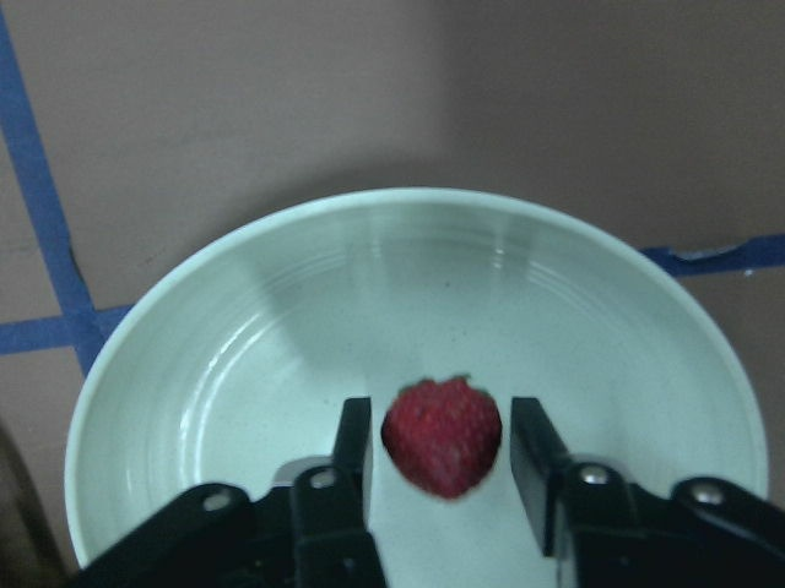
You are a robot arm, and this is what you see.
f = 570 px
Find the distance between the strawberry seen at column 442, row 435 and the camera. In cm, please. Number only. 14
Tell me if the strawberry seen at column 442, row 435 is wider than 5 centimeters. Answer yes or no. No.
